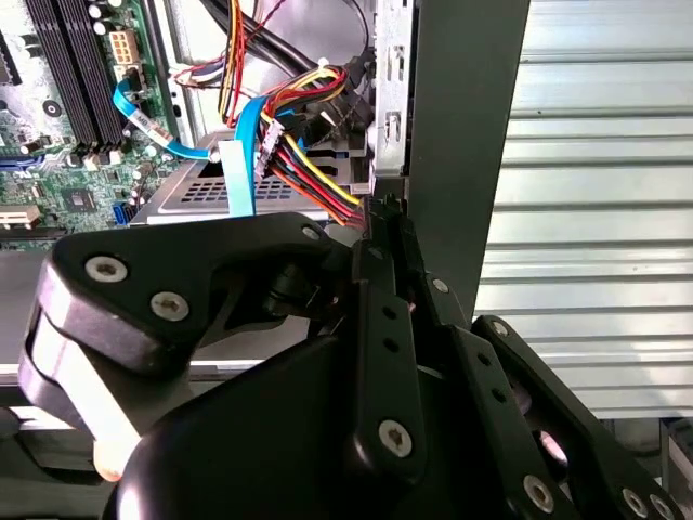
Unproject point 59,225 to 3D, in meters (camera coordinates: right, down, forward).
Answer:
(-0.237, -0.027, 0.352)

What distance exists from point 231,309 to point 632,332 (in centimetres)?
48.8

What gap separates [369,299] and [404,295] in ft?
0.12

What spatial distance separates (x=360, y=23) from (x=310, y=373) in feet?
0.88

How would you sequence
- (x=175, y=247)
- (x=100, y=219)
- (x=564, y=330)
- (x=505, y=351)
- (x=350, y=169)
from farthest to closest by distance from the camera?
(x=564, y=330), (x=100, y=219), (x=350, y=169), (x=505, y=351), (x=175, y=247)

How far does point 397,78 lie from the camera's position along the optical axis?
15.0cm

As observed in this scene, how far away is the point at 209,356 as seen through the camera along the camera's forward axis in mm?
233

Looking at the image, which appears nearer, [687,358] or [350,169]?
[350,169]

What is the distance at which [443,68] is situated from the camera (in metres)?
0.14

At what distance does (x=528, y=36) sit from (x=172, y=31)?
243 mm

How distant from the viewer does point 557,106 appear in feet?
1.06

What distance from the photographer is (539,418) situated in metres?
0.10

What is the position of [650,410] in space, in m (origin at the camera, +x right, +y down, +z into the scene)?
(0.376, 0.188, 0.523)

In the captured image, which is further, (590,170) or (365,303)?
(590,170)

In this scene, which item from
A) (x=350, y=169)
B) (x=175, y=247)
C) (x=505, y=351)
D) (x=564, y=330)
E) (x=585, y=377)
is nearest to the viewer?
(x=175, y=247)

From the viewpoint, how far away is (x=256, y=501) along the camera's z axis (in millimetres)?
56

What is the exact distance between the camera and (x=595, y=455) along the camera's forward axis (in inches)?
3.37

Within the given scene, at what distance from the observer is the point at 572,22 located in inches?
11.42

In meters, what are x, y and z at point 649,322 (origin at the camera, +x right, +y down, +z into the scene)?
(0.318, 0.067, 0.444)

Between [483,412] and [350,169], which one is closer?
[483,412]

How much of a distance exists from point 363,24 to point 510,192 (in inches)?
7.15

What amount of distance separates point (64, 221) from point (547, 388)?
0.38 metres

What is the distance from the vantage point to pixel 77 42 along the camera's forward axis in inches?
10.77
